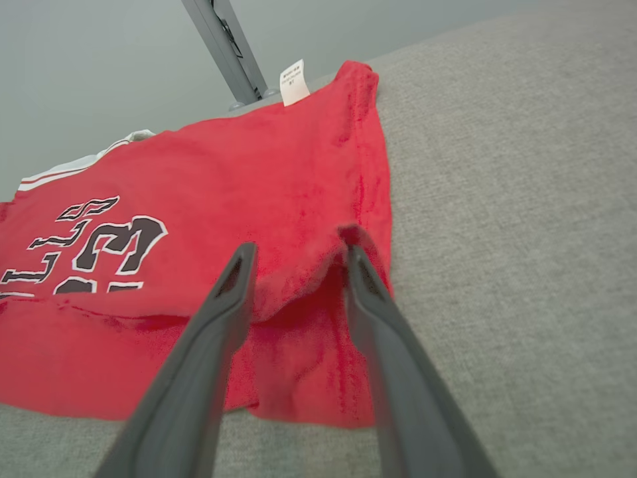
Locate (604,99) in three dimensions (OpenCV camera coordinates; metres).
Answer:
(0.150, -0.073, 0.169)

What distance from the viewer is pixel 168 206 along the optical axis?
0.221 metres

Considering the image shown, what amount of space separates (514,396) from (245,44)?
0.575 metres

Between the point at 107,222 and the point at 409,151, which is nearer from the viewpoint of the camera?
the point at 409,151

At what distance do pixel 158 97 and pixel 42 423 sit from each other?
55.8cm

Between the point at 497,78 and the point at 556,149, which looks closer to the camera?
the point at 556,149

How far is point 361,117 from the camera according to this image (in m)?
0.212

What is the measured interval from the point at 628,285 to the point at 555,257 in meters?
0.024

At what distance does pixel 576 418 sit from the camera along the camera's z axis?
0.099m

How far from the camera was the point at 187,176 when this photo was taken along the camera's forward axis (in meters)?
0.240

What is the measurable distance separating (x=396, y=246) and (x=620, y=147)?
0.113 metres

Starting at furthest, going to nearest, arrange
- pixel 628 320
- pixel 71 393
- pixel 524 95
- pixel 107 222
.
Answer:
1. pixel 107 222
2. pixel 524 95
3. pixel 71 393
4. pixel 628 320

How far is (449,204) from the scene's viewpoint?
0.155 metres

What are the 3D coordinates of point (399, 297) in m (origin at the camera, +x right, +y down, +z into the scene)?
(0.033, 0.024, 0.134)

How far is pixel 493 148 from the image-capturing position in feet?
0.556

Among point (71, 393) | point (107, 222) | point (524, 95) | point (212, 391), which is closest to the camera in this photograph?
point (212, 391)

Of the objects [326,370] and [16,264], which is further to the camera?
[16,264]

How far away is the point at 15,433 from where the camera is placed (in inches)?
5.78

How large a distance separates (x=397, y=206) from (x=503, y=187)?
0.160ft

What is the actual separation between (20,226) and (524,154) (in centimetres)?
40.3

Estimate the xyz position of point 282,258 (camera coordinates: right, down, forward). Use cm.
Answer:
(-1.9, 1.0, 16.3)

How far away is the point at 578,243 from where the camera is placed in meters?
0.128

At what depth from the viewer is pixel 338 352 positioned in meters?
0.124
